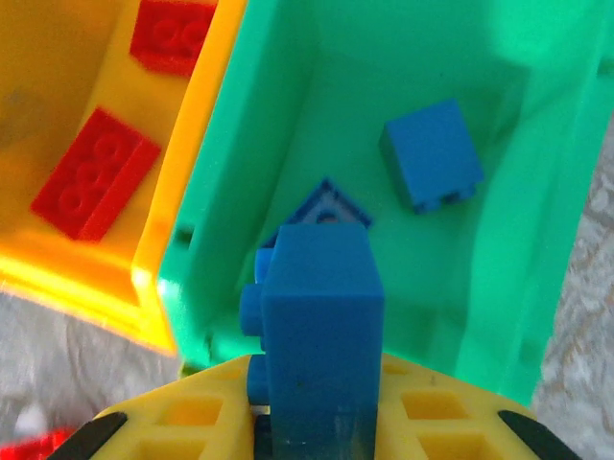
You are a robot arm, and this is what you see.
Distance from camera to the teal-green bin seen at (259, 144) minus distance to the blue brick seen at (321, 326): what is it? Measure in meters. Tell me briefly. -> Something like 0.092 m.
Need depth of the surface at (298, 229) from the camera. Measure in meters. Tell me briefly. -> I'd say 0.082 m.
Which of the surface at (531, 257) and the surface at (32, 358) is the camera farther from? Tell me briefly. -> The surface at (32, 358) sits farther back.
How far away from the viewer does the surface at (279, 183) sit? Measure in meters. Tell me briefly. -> It's roughly 0.197 m from the lens.
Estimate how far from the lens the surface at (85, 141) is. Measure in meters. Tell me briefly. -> Looks like 0.189 m.
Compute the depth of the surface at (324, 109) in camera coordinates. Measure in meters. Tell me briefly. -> About 0.197 m.
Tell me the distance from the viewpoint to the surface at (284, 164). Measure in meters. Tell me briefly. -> Its depth is about 0.198 m.
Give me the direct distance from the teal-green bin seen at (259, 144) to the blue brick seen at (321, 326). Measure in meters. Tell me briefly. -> It's about 0.107 m.
